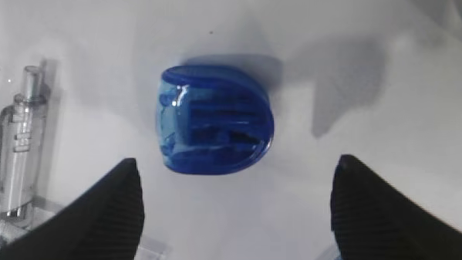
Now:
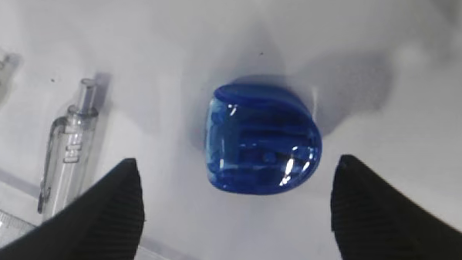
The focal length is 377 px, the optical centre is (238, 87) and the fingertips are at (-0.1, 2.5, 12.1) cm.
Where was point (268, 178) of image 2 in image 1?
[224, 158]
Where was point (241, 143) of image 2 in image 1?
[194, 124]
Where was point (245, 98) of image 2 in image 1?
[195, 78]
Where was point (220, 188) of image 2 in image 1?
[175, 170]
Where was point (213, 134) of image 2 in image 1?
[164, 117]
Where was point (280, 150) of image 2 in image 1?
[234, 129]
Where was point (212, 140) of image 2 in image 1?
[163, 122]
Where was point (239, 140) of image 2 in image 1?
[192, 122]
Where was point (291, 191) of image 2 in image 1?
[247, 170]
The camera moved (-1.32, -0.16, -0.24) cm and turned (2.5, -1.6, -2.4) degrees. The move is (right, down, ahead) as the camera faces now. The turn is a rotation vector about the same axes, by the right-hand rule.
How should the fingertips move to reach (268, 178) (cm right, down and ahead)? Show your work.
In image 1: (224, 158)
Lens distortion: small
With the camera's turn undone = (224, 158) rotated by (-2.5, 1.6, 2.4) degrees = (231, 175)
Disparity in x = 231 − 268 = -37 px
Pixels from centre = 231 − 238 = -7 px
Depth = (focal length × move right − pixels from centre × move ahead) / disparity = (377 × (-1.32) − (-7) × (-0.24)) / (-37) = (-497.64 − 1.68) / (-37) = -499.32 / (-37) = 13.5 cm
Right of the camera = (x − centre x) × depth / focal length = (268 − 238) × 13.5 / 377 = 1.1 cm
Down from the camera = (y − centre y) × depth / focal length = (178 − 87) × 13.5 / 377 = 3.3 cm
Offset = (right, down, depth) − fingertips = (1.1, 3.3, 13.5) − (-0.1, 2.5, 12.1) = (1.2, 0.8, 1.4) cm
Between the fingers? maybe
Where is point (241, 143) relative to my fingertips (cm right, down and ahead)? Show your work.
In image 1: (194, 124)
Lens distortion: small
With the camera's turn undone = (194, 124) rotated by (-2.5, 1.6, 2.4) degrees = (203, 139)
Disparity in x = 203 − 241 = -38 px
Pixels from centre = 203 − 238 = -35 px
Depth = (focal length × move right − pixels from centre × move ahead) / disparity = (377 × (-1.32) − (-35) × (-0.24)) / (-38) = (-497.64 − 8.4) / (-38) = -506.04 / (-38) = 13.3 cm
Right of the camera = (x − centre x) × depth / focal length = (241 − 238) × 13.3 / 377 = 0.1 cm
Down from the camera = (y − centre y) × depth / focal length = (143 − 87) × 13.3 / 377 = 2.0 cm
Offset = (right, down, depth) − fingertips = (0.1, 2.0, 13.3) − (-0.1, 2.5, 12.1) = (0.2, -0.5, 1.2) cm
Between the fingers? maybe
